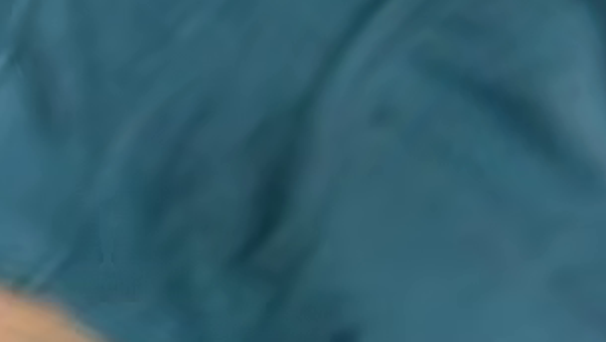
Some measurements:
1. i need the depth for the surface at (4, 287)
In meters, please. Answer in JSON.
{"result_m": 0.179}
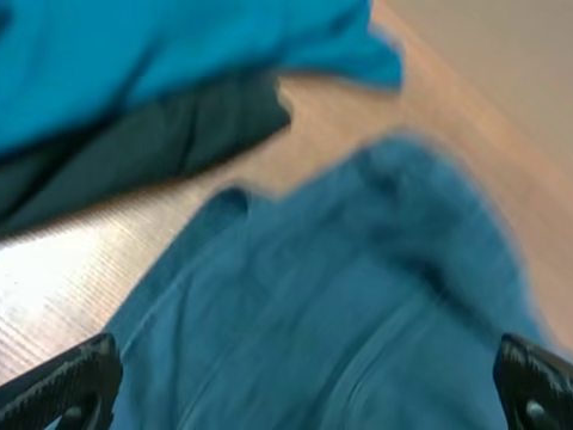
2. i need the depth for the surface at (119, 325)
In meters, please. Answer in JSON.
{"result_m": 0.182}
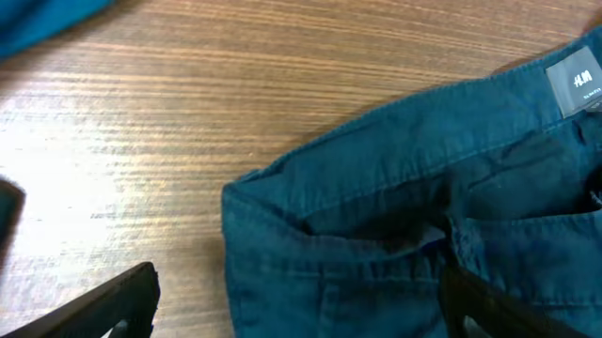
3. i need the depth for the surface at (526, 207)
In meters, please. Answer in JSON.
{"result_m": 0.169}
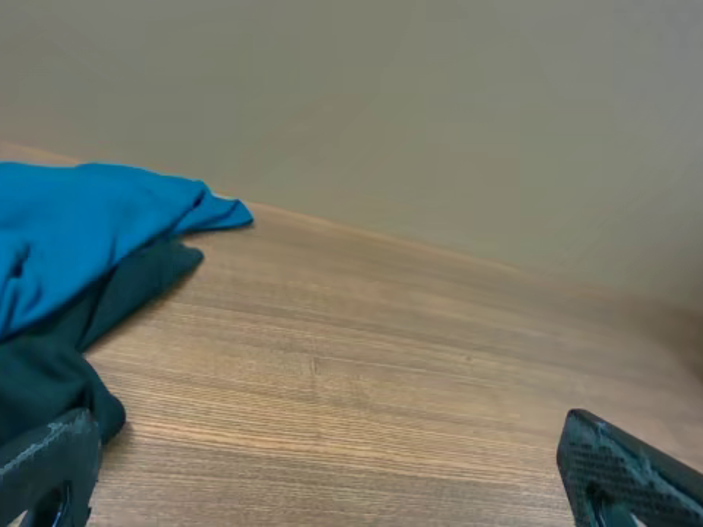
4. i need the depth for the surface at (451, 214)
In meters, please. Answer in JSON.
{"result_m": 0.668}
